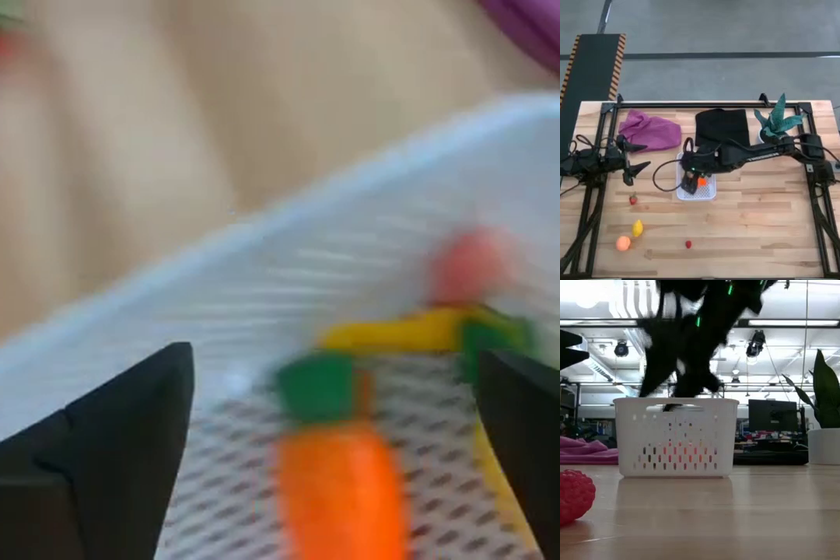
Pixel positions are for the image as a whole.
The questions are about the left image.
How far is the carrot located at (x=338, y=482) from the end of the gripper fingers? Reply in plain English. Distance from the fingertips to the carrot located at (x=338, y=482): 6.8 centimetres.
